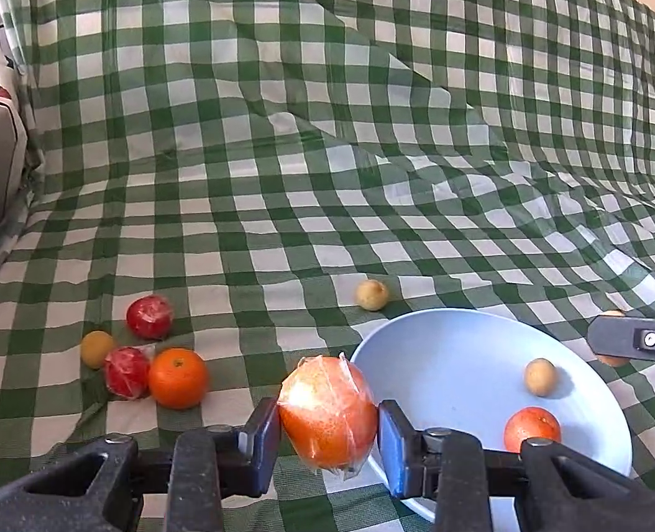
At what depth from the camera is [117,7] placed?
1.583ft

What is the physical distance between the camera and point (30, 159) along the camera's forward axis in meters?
0.46

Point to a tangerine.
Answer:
[179,378]

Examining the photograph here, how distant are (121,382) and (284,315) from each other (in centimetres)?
14.6

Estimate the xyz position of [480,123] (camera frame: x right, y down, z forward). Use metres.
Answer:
(0.233, -0.220, 0.659)

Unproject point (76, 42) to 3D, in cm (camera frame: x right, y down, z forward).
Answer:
(-31.7, -29.0, 47.7)

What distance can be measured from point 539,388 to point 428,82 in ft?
1.55

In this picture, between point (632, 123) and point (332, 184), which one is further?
point (632, 123)

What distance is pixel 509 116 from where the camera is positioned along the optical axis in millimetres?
699

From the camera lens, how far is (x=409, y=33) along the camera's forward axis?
62.1 centimetres

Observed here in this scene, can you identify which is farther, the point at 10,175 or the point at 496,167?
the point at 496,167

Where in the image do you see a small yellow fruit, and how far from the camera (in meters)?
(96, 347), 0.277 meters

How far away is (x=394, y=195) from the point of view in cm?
57.0

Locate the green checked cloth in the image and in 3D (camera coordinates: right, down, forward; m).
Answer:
(343, 164), at (0.020, -0.127, 0.569)

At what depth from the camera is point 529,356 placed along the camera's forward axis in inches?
13.11

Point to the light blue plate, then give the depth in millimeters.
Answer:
(443, 344), 341 millimeters

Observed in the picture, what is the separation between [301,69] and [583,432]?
0.53 m

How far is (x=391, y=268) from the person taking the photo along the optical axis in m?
0.45

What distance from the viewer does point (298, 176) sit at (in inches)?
21.98

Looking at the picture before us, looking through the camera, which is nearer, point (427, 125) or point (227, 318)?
point (227, 318)

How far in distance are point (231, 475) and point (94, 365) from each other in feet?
0.74
